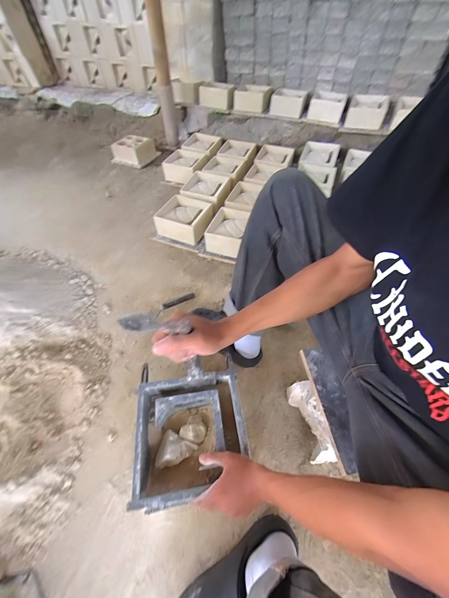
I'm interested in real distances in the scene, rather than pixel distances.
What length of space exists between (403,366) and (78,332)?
875 millimetres

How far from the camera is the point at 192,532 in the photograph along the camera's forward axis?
19.57 inches

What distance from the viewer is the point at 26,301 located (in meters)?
0.73

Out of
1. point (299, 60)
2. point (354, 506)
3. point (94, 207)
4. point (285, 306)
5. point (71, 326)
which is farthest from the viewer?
point (299, 60)

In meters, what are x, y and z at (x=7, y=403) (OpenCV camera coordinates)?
(-0.575, 0.278, 0.602)

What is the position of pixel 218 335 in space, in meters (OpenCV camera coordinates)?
(-0.009, 0.054, 0.332)

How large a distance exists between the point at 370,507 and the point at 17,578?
0.70m

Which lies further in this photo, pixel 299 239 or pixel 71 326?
pixel 71 326

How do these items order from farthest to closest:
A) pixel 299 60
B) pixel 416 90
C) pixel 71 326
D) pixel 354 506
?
pixel 299 60 → pixel 416 90 → pixel 71 326 → pixel 354 506

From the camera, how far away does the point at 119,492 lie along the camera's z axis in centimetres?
52.9

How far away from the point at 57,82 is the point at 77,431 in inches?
105.21

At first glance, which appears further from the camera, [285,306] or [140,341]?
[140,341]

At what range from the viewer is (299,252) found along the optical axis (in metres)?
0.45

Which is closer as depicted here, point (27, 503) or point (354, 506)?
point (354, 506)

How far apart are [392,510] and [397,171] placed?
330mm

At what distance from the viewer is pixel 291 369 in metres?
0.72

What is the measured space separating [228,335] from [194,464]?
360 millimetres

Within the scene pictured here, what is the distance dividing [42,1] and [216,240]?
6.384ft

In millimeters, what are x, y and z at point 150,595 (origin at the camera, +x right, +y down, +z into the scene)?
(-144, 579, 443)

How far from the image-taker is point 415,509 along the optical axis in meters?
0.20

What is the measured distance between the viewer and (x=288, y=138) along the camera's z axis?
1645 mm

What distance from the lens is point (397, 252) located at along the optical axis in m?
0.25

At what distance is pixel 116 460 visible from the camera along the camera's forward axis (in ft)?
1.85
